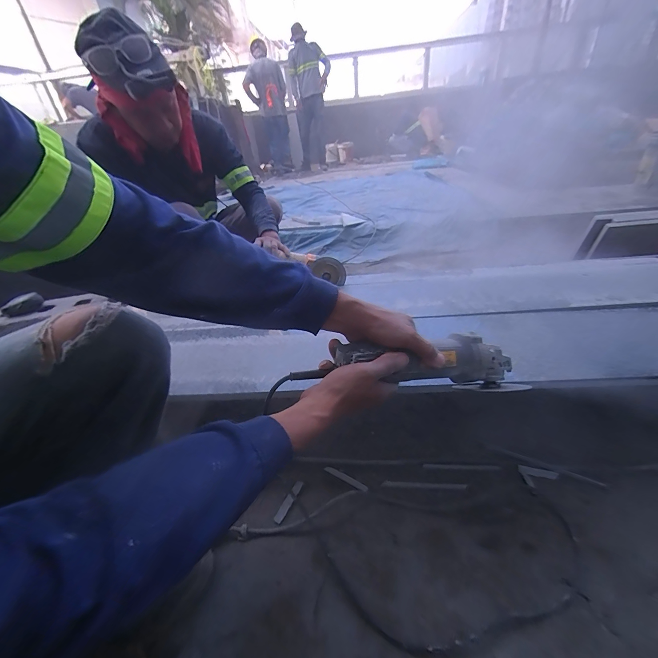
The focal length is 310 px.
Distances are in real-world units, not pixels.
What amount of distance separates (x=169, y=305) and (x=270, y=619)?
1.500ft

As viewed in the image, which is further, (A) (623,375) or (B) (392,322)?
(A) (623,375)

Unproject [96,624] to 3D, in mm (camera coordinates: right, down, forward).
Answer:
(-137, 174, 181)

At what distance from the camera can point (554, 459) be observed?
59.0cm

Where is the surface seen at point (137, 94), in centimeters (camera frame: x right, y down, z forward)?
(-41.3, -50.6, 66.2)

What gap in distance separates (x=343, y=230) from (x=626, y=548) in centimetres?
166.2

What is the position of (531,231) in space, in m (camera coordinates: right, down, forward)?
(0.967, -0.465, 1.469)

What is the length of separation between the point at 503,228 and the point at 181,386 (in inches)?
64.31

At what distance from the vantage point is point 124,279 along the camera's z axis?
12.13 inches

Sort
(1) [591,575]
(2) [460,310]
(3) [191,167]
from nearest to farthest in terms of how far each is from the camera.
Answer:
(1) [591,575], (2) [460,310], (3) [191,167]

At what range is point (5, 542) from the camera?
0.597 ft

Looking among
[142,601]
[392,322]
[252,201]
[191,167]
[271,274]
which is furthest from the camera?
[252,201]

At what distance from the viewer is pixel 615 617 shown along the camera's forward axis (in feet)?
1.370

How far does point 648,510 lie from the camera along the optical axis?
1.686 ft

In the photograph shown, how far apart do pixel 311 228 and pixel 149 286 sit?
1.669m

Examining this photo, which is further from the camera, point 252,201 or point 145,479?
point 252,201

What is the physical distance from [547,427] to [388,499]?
0.361 metres

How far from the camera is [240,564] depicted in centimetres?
48.8

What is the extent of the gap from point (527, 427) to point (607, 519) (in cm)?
17.8

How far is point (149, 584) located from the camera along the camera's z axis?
20.7 centimetres

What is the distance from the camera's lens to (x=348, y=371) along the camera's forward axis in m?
0.376

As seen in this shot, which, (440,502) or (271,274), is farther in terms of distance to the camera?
(440,502)

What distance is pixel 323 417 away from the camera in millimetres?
348
